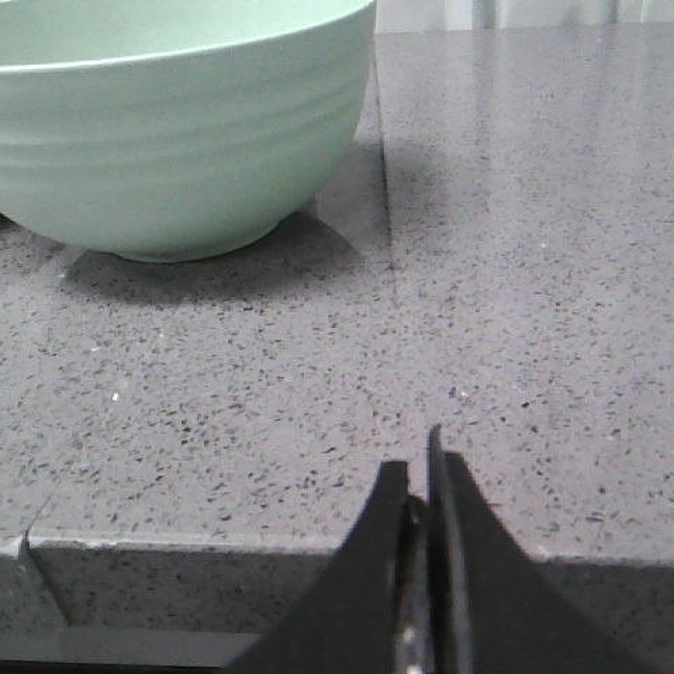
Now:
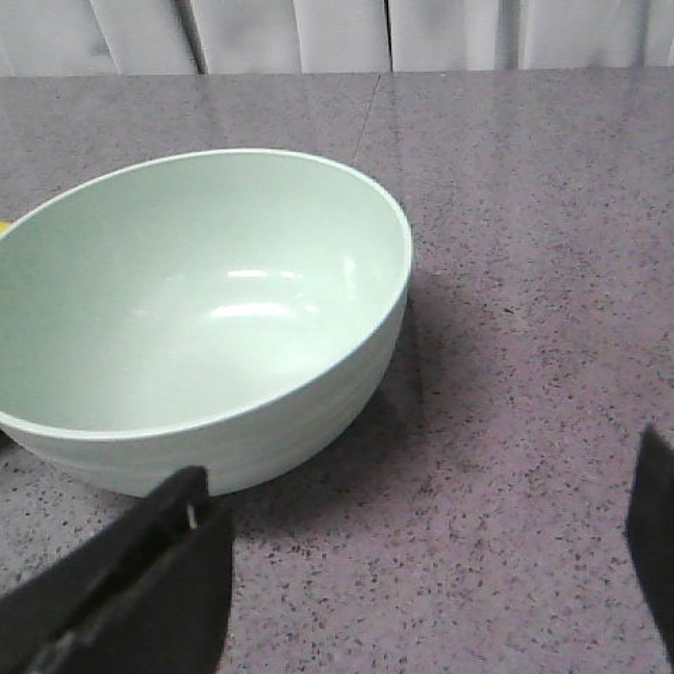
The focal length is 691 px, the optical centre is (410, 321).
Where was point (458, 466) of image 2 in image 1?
[428, 252]
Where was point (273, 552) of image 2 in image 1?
[223, 311]
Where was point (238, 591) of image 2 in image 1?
[180, 338]
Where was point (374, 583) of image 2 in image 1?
[334, 328]
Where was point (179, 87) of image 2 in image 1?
hidden
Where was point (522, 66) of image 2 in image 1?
[499, 26]
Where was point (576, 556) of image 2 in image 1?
[556, 303]
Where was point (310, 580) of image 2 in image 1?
[262, 329]
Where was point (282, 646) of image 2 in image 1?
[225, 373]
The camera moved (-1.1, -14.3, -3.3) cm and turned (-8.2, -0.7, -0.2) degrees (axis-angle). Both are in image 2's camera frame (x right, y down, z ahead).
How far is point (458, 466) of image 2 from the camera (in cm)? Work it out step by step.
In image 1: (428, 252)
Lens distortion: small
Without the rotation = (428, 252) rotated by (8.2, 0.7, 0.2) degrees = (437, 150)
Disparity in y = 150 − 466 = -316 px
Pixels from centre = 150 − 321 = -171 px
Depth = (focal length × move down − pixels from centre × move ahead) ÷ disparity = (691 × (-14.3) − (-171) × (-3.3)) ÷ (-316) = (-9881.3 − 564.3) ÷ (-316) = -10445.6 ÷ (-316) = 33.1 cm
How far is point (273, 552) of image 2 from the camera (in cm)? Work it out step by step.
In image 1: (223, 311)
Lens distortion: small
Without the rotation = (223, 311) rotated by (8.2, 0.7, 0.2) degrees = (230, 211)
Disparity in y = 211 − 552 = -341 px
Pixels from centre = 211 − 321 = -110 px
Depth = (focal length × move down − pixels from centre × move ahead) ÷ disparity = (691 × (-14.3) − (-110) × (-3.3)) ÷ (-341) = (-9881.3 − 363) ÷ (-341) = -10244.3 ÷ (-341) = 30.0 cm
